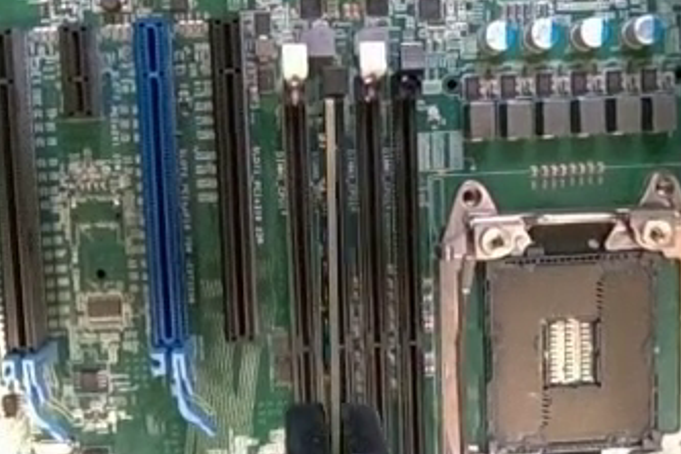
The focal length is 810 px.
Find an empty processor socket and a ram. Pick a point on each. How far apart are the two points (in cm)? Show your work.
Empty processor socket: pixel (575, 344), depth ≈ 23.6 cm
Ram: pixel (336, 303), depth ≈ 23.1 cm
Difference in the image plane ≈ 7.2 cm
Depth difference = 23.6 − 23.1 = 0.5 cm
Distance = √(difference in the image plane² + depth difference²) = √(7.2² + 0.5²) = 7.2 cm
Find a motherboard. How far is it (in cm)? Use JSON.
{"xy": [109, 262], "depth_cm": 23.3}
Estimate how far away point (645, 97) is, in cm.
22.6
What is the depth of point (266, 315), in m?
0.23
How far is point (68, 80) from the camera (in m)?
0.22
